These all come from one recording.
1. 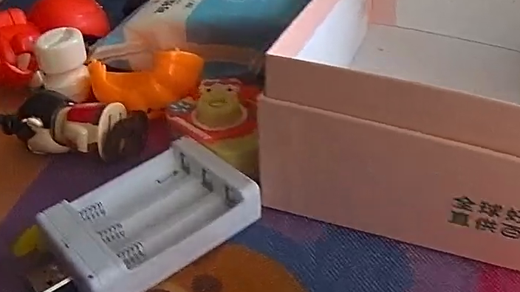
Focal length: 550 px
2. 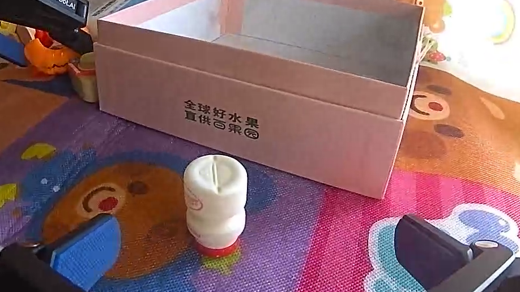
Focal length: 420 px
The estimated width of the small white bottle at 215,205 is 25 millimetres.
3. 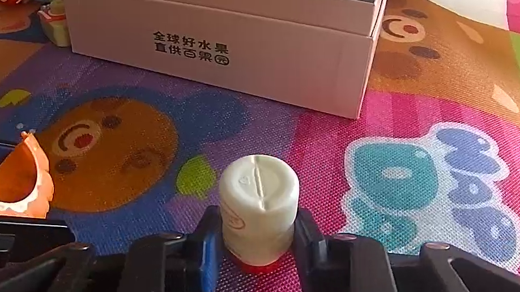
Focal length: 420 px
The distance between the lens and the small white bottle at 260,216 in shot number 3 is 116 millimetres.
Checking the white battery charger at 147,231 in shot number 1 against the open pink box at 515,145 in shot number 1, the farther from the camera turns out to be the white battery charger.
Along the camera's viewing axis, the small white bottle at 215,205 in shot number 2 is 166 millimetres out.
